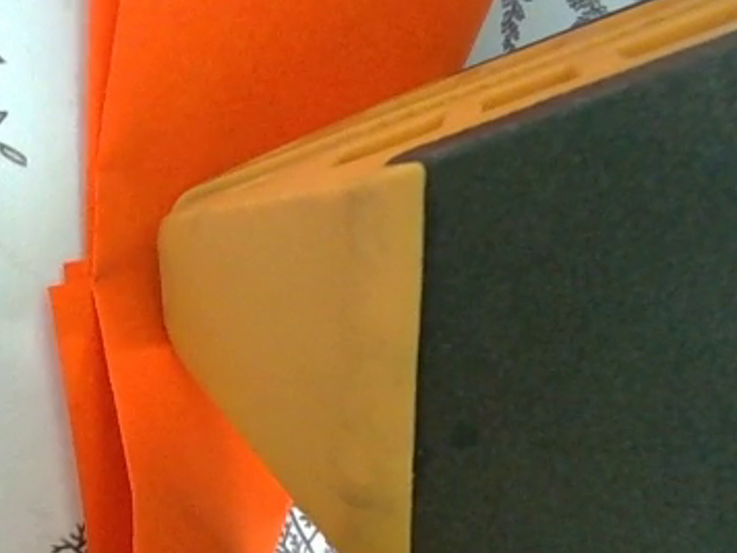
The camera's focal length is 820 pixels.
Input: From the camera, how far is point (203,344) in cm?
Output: 8.0 cm.
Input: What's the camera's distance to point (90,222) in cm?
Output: 8.3 cm.
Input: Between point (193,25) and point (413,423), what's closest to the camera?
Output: Point (413,423).
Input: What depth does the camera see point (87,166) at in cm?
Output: 8.3 cm.
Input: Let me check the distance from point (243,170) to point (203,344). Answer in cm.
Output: 1.9 cm.
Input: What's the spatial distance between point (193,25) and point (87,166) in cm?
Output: 1.9 cm.
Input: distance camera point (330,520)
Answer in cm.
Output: 6.7 cm.
